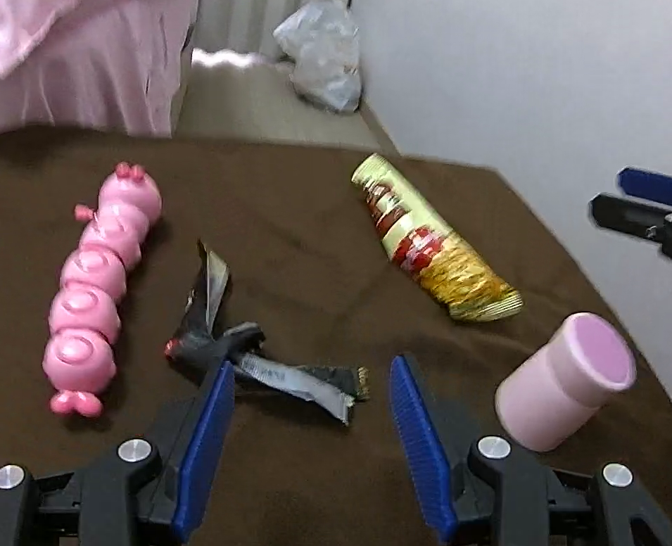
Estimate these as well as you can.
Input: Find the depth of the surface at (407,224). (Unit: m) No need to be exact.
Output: It's 0.29 m away.
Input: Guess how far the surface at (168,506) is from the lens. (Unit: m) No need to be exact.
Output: Depth: 0.06 m.
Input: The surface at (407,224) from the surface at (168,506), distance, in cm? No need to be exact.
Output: approx 25 cm
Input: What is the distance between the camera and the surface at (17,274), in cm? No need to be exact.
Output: It's about 19 cm away.
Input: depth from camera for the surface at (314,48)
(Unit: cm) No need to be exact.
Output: The depth is 150 cm.
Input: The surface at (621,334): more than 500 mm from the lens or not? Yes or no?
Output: no
